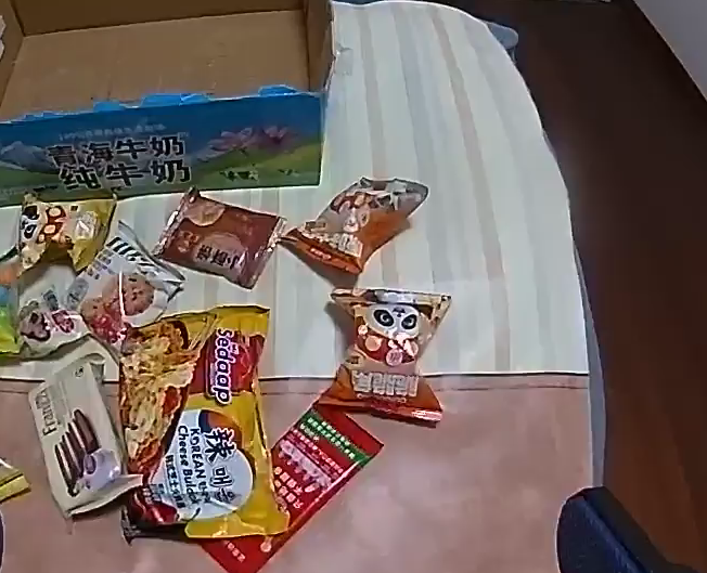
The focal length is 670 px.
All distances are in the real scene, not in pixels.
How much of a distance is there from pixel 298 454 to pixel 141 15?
19.14 inches

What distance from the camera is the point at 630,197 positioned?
160.1cm

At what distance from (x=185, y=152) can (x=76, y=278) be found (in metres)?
0.137

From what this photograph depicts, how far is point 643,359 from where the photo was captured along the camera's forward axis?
1.347 metres

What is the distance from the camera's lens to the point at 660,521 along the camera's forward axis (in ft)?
3.789

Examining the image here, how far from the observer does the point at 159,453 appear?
43.5 cm

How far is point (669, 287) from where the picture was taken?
4.783ft

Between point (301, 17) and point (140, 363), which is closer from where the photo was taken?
point (140, 363)

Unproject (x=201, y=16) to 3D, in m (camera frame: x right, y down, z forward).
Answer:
(-0.158, -0.289, 0.668)

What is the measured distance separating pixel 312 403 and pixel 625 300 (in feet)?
3.733

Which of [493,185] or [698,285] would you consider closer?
[493,185]

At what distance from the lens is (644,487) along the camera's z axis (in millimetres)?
1189

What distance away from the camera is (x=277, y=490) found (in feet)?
1.435

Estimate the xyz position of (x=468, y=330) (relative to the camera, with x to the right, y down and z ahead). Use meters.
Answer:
(0.089, 0.034, 0.512)

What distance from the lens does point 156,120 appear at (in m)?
0.483

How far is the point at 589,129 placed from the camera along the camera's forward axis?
172.4 cm

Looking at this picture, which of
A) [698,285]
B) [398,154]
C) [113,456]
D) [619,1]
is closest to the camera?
[113,456]

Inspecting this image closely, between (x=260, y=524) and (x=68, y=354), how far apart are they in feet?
0.668

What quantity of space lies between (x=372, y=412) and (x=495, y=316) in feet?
0.406

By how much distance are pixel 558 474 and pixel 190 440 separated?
268mm

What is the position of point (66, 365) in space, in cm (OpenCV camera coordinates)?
(-22.2, 6.2, 49.1)

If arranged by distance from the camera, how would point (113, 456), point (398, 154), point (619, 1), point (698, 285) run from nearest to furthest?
1. point (113, 456)
2. point (398, 154)
3. point (698, 285)
4. point (619, 1)

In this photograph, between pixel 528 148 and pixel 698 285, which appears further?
pixel 698 285
